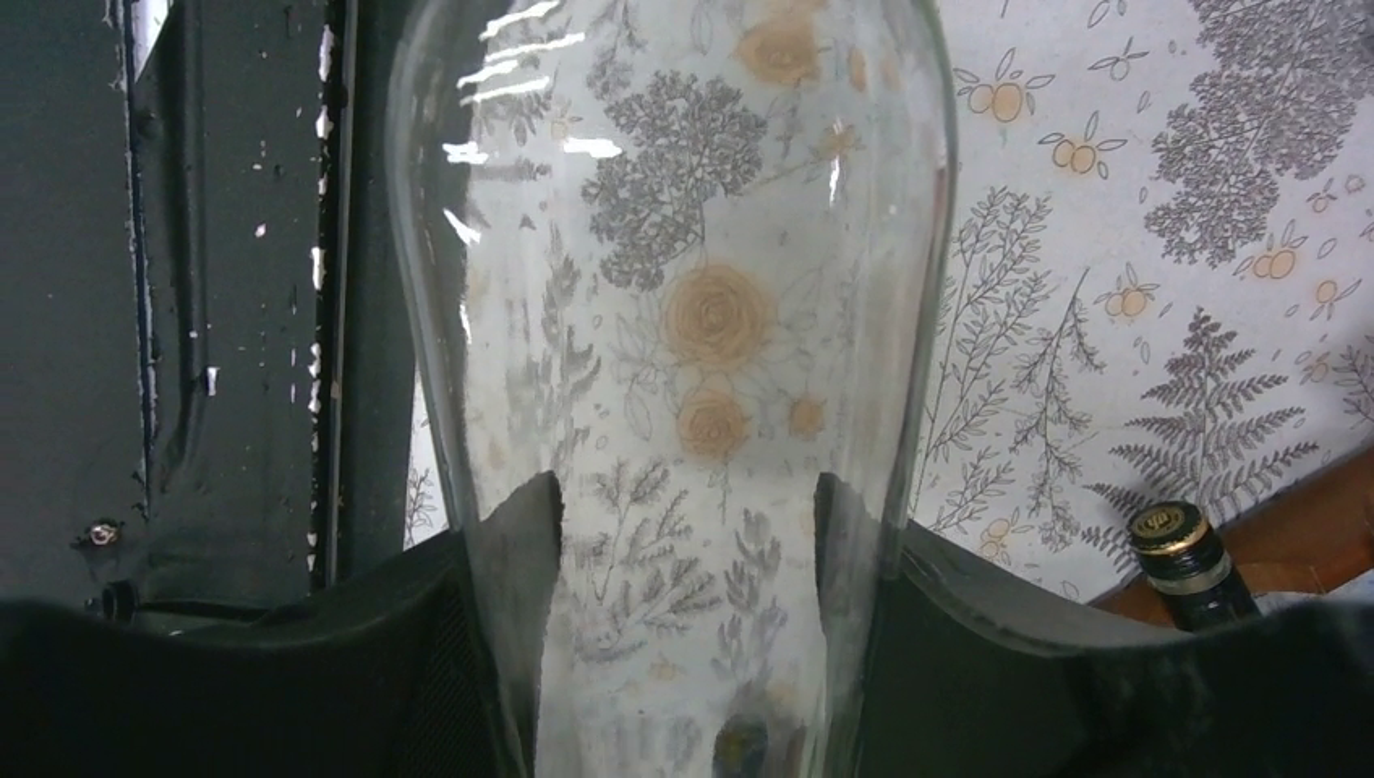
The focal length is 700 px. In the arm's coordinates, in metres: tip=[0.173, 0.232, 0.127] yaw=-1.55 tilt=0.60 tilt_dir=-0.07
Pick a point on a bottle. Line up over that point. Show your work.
Bottle: pixel (1175, 542)
Going straight down, the gripper lands at: (673, 359)
Error right in the picture ≈ 0.184 m
Error up in the picture ≈ -0.066 m
Picture right, in the arm's axes = (cos(yaw), sin(yaw)) = (cos(-1.55), sin(-1.55)) = (0.021, -1.000)
Picture up, in the arm's axes = (-sin(yaw), cos(yaw)) = (1.000, 0.021)
Move = error right * picture right + error up * picture up = 0.184 * (0.021, -1.000) + (-0.066) * (1.000, 0.021) = (-0.062, -0.185) m
Target = tip + move = (0.173, 0.232) + (-0.062, -0.185) = (0.111, 0.047) m
Length of the move = sqrt((-0.062)^2 + (-0.185)^2) = 0.195 m
Already lined up (within 0.02 m)? 0.195 >= 0.02, so no
